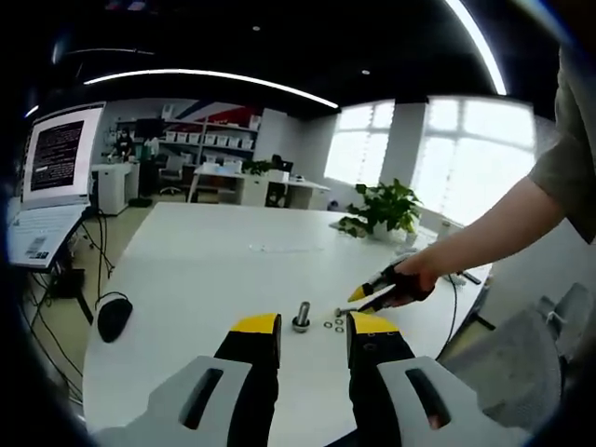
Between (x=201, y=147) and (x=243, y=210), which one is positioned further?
(x=201, y=147)

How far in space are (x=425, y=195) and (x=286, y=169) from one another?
2766 mm

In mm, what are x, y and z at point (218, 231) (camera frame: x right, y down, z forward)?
(-375, 17, 735)

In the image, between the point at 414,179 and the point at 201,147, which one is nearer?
the point at 414,179

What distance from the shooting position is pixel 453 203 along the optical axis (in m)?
2.026

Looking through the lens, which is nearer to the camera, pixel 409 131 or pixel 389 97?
pixel 409 131

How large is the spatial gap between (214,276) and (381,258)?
68.0cm

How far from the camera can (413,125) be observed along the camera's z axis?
7.736 feet

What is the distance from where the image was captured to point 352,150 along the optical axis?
3.848 metres

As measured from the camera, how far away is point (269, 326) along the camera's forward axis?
0.090m

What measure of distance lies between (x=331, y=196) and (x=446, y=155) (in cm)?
269.4

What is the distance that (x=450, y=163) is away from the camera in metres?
2.018

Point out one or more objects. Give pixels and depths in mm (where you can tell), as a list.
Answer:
- washers (328,324): 392 mm
- table (186,279): 408 mm
- mouse (113,317)
- upright stud (302,317): 353 mm

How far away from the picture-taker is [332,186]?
4.350 metres

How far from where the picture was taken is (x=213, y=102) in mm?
4368

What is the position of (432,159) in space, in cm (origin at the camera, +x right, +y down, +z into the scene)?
(168.2, -93.3, 223.9)

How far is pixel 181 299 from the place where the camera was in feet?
1.117

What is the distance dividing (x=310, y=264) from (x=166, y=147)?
18.315ft
